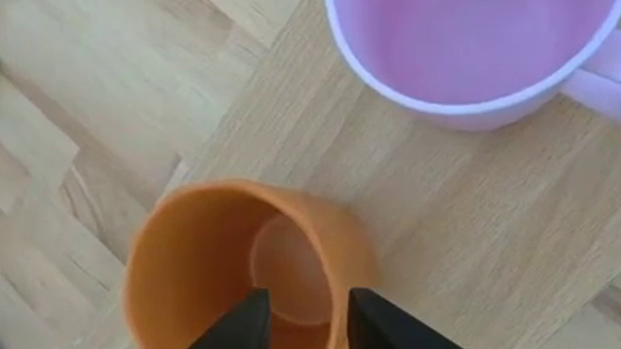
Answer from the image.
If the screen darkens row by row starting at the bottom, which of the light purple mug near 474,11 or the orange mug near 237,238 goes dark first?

the orange mug

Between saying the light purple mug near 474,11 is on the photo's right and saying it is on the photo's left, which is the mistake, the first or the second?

the second

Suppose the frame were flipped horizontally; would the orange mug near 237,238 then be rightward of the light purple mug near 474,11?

yes

